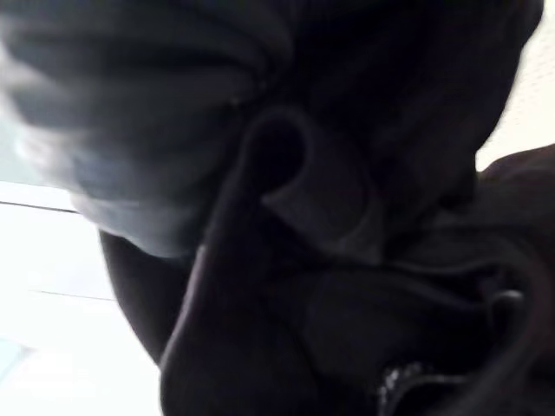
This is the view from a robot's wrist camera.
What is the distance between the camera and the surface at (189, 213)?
7.6 centimeters.

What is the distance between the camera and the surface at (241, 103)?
6.5 centimeters.

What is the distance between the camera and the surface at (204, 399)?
7.5 centimeters.

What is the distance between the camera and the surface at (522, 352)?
7.1 centimeters.

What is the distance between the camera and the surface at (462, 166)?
8.3 centimeters.

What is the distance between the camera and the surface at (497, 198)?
8.6 centimeters.

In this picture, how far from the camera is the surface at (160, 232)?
7.9 centimeters.

